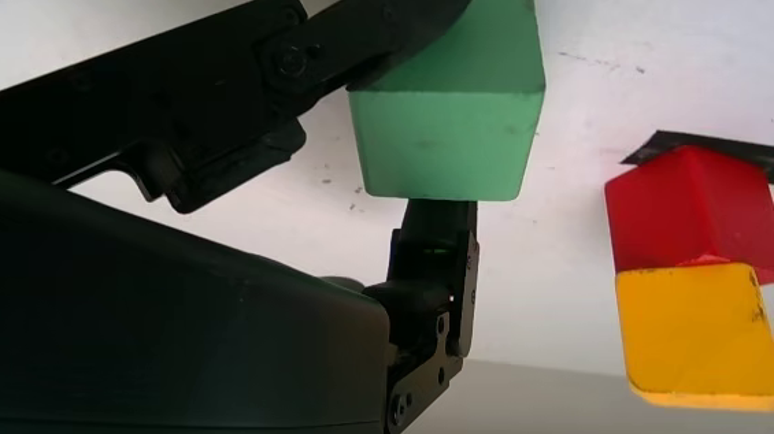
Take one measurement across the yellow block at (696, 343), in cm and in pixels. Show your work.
Physical size ≈ 5.0 cm
Opposite edges: (691, 267), (701, 407)
Apparent size = √((701 - 691)² + (407 - 267)²) = 140 px
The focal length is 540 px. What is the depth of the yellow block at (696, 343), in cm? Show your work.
Distance from the camera = focal length × physical size / apparent size = 540 × 5.0 / 140 = 19.3 cm
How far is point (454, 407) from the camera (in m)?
0.915
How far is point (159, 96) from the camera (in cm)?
8.1
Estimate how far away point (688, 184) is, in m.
0.213
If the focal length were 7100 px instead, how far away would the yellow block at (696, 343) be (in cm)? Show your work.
Distance from the camera = focal length × physical size / apparent size = 7100 × 5.0 / 140 = 253.6 cm
